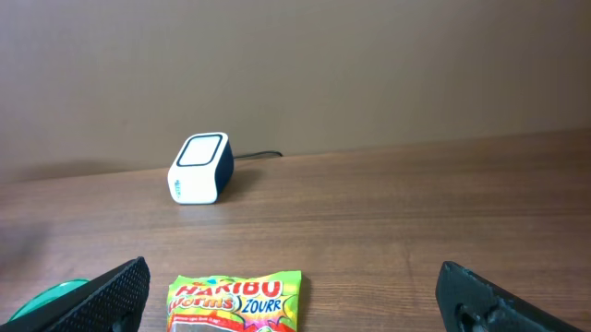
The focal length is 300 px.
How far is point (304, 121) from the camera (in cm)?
60.9
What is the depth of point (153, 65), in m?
0.588
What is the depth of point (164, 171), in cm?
67.8
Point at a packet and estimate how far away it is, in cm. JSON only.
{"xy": [218, 302], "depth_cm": 27.7}
